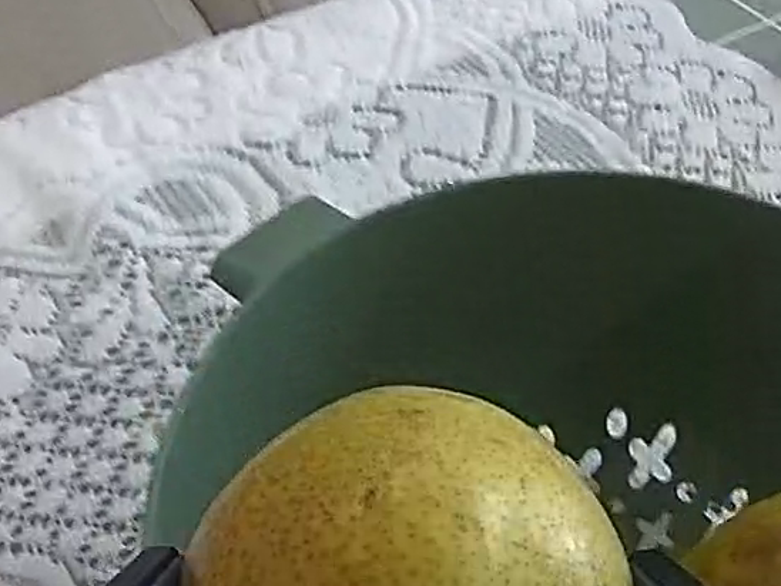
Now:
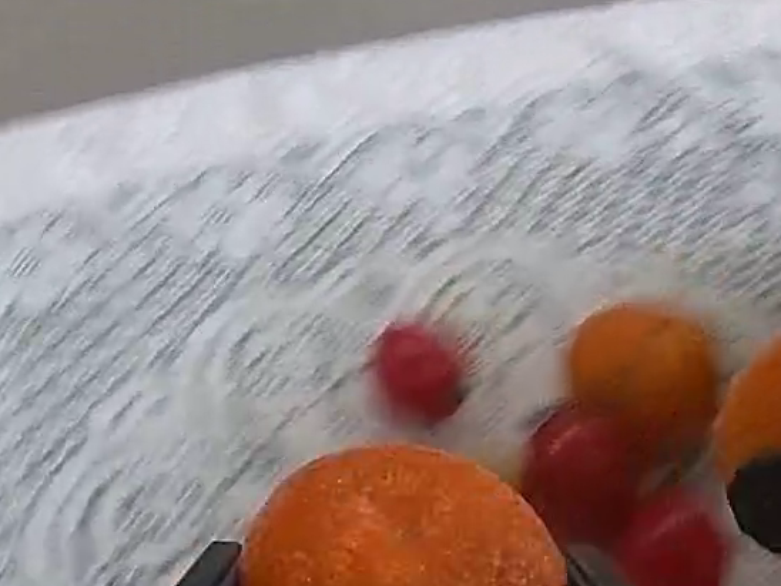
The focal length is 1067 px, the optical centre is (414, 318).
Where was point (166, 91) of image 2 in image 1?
out of view
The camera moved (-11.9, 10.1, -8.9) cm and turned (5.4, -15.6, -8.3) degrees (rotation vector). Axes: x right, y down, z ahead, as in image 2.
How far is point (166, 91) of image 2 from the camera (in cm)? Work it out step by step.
In image 1: out of view, so can't triangulate
Depth ≈ 47.2 cm
